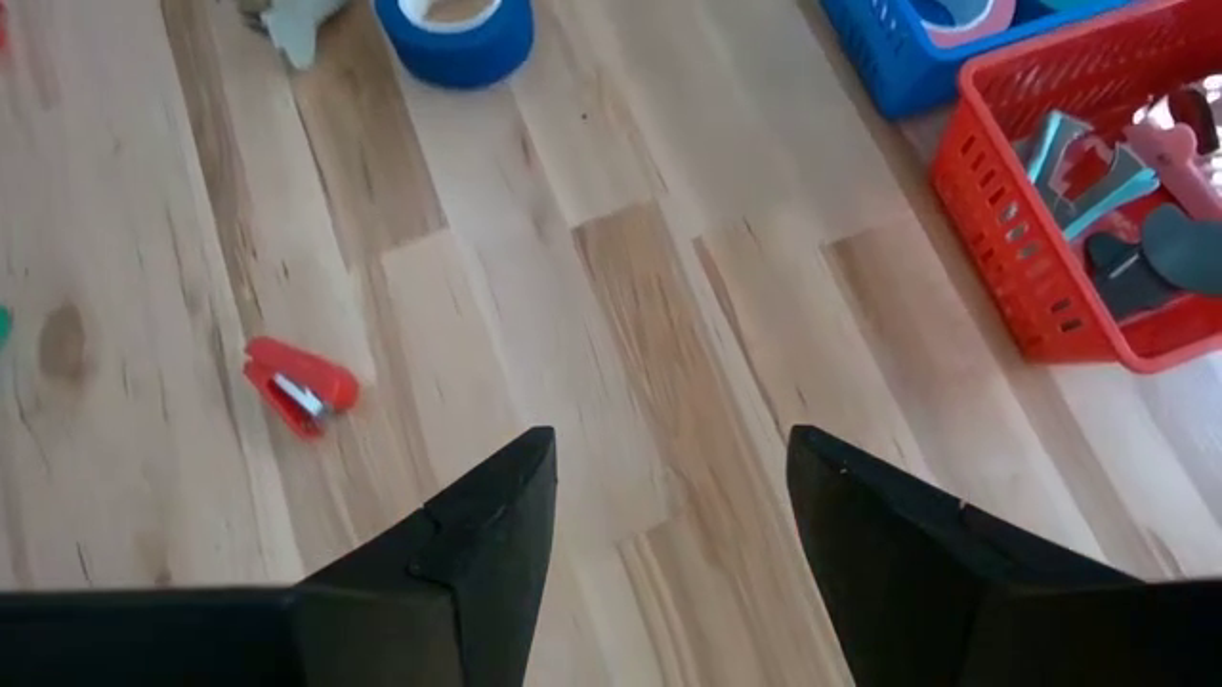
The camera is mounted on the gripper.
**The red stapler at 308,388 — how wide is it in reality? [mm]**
approximately 24 mm

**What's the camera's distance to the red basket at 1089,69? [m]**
approximately 0.227 m

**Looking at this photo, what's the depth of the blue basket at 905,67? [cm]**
approximately 22.6 cm

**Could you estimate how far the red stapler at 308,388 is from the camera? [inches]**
approximately 8.6 in

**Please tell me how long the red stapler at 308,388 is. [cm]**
approximately 3.9 cm

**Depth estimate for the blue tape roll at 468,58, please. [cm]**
approximately 24.7 cm

